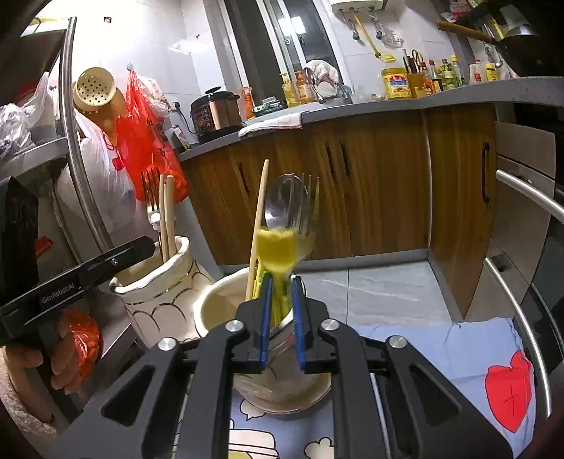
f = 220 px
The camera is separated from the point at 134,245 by 5.6 inches.
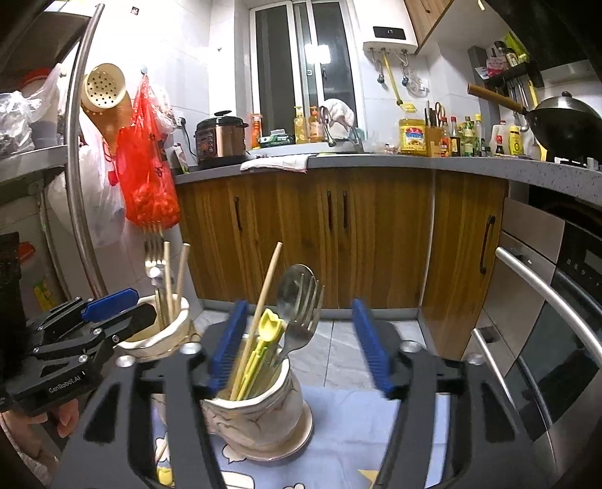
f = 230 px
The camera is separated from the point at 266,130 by 58.9 inches.
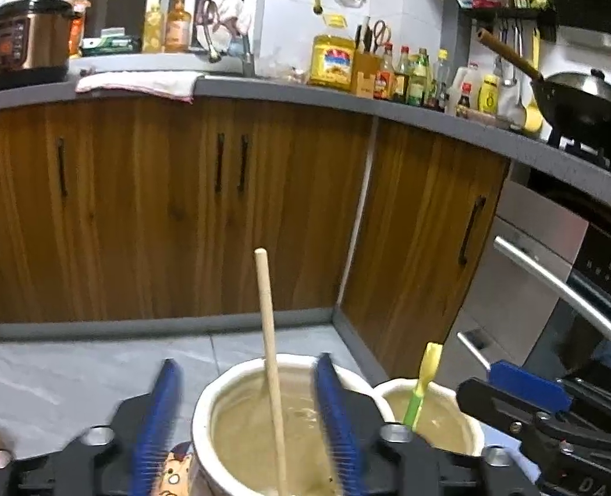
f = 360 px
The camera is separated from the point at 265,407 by 6.2 inches.
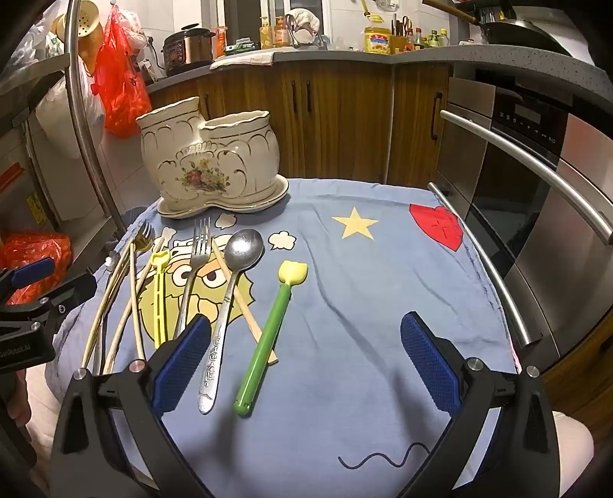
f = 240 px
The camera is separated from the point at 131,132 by 27.2 inches.
